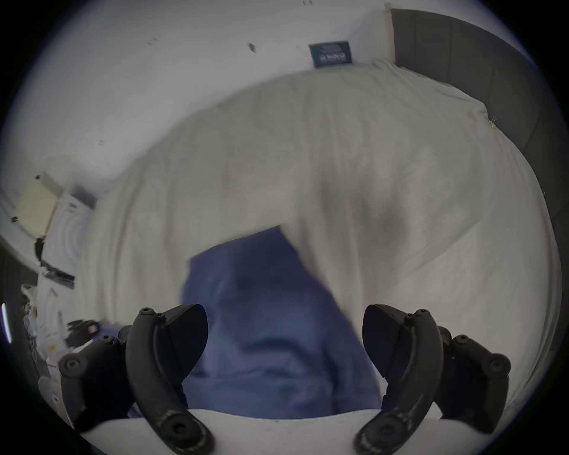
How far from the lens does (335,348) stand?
11.5 cm

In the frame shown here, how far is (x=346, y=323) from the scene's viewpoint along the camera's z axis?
0.123 metres

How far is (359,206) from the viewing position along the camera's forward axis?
0.163 m

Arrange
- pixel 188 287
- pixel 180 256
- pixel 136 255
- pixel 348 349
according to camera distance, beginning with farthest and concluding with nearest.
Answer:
pixel 136 255 > pixel 180 256 > pixel 188 287 > pixel 348 349

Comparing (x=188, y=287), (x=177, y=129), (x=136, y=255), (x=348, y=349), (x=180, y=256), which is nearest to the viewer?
(x=348, y=349)

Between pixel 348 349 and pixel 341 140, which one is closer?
pixel 348 349

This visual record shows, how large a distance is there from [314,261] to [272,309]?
59 millimetres

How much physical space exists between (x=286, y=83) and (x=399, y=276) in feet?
1.743

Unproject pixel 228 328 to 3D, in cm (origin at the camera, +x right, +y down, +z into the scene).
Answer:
(-5.6, 10.2, 14.5)

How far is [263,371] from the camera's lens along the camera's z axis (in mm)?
117

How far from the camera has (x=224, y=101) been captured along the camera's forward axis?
0.422 m

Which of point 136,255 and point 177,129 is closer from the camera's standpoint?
point 136,255

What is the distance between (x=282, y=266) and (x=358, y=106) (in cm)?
30.8

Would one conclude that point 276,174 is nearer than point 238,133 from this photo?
Yes

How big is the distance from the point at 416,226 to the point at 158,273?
33.5 centimetres

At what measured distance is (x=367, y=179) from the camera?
17.3 cm

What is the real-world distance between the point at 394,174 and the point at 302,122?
178mm

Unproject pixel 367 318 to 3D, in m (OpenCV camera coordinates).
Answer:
(0.054, 0.059, 0.091)

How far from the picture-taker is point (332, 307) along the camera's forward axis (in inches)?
5.16

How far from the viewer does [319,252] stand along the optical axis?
15.5 centimetres

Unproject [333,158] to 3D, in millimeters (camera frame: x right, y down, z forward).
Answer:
(63, -89, 199)

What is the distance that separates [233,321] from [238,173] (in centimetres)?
19.4

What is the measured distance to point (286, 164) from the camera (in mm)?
215
